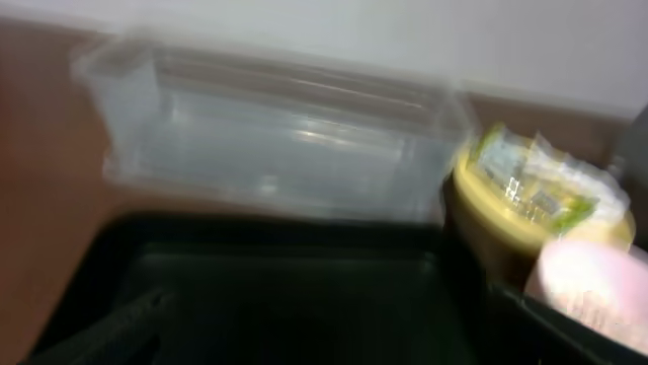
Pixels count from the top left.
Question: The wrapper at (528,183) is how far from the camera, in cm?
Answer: Estimated at 34.5 centimetres.

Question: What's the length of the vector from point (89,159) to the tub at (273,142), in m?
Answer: roughly 0.184 metres

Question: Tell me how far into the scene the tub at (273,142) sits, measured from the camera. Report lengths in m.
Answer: I'd estimate 0.370 metres.

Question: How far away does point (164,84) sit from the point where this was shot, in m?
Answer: The depth is 0.363 metres.

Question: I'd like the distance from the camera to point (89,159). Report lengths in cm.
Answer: I'd say 32.4 centimetres.

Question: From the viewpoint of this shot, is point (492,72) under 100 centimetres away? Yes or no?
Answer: yes

